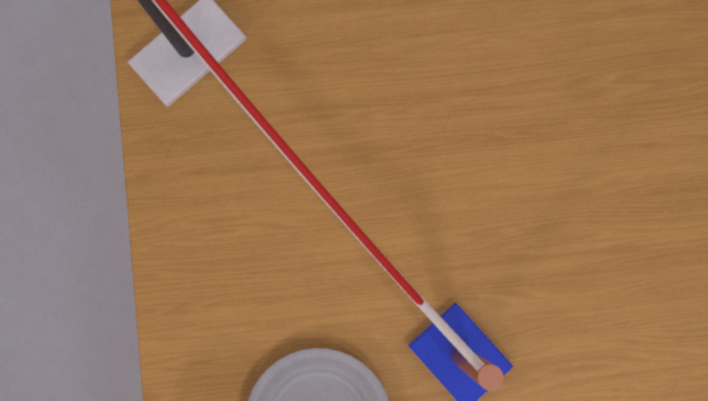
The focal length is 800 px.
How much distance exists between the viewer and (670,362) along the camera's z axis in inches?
36.20

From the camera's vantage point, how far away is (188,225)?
0.93 metres

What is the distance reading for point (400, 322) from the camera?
92.3 centimetres

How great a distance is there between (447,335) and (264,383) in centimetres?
25.6

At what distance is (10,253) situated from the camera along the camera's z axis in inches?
72.94

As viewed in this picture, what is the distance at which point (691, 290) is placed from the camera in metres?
0.93

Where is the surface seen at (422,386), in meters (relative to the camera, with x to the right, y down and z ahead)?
(0.079, 0.212, 0.916)

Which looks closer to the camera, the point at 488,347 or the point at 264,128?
the point at 264,128

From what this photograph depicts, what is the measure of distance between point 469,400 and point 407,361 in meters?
0.08

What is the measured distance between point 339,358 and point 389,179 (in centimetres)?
21.4

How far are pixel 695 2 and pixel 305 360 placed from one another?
625 mm

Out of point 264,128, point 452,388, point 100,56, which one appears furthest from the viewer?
point 100,56

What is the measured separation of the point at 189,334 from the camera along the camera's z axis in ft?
3.02

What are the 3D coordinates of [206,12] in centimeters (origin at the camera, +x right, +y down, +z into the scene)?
(-17.3, -22.1, 94.1)

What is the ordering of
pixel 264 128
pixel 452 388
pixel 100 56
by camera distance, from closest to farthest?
pixel 264 128 → pixel 452 388 → pixel 100 56

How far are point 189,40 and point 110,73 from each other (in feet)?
4.29

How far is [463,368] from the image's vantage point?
0.81 meters

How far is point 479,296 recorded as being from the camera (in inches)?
36.45

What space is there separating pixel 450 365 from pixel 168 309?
32.8 cm

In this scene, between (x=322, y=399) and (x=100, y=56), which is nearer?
(x=322, y=399)

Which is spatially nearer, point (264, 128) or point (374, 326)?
point (264, 128)

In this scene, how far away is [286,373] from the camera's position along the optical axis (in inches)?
35.60

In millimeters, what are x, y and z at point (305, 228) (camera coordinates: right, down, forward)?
(-56, 32, 933)
